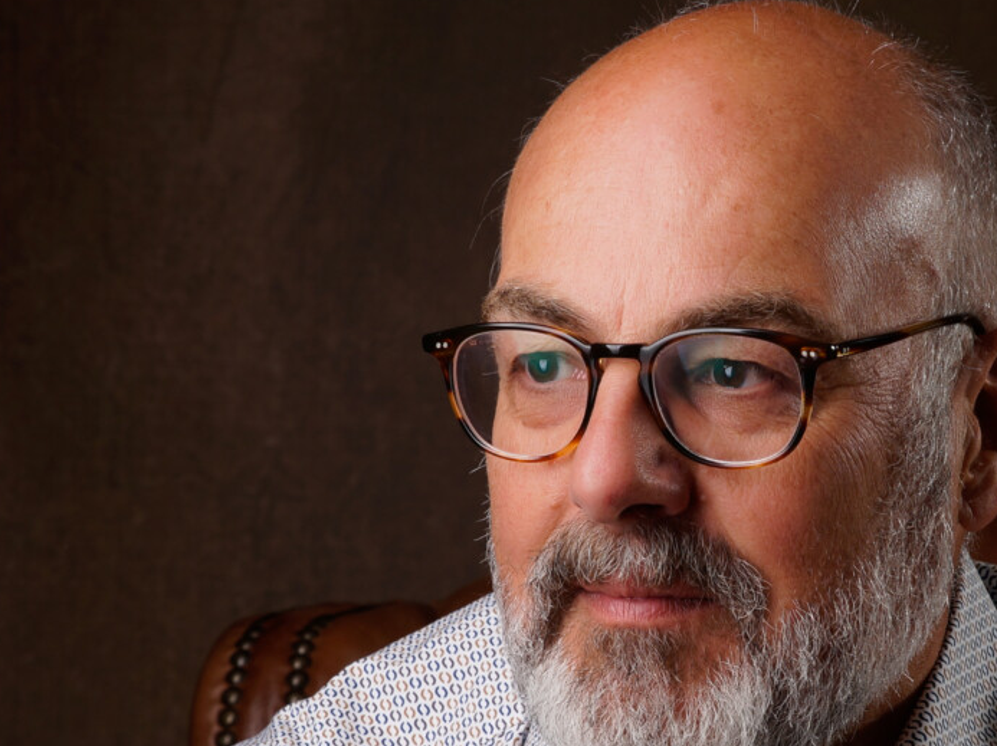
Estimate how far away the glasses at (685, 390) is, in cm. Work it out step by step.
Edge pixels: (420, 341), (985, 327)
Physical span ≈ 18.2 cm
Apparent span = sqrt((985 - 420)^2 + (341 - 327)^2) = 565 px
Focal length ≈ 4600 px
Depth = focal length * physical span / apparent span = 4600 * 18.2 / 565 = 148.2 cm
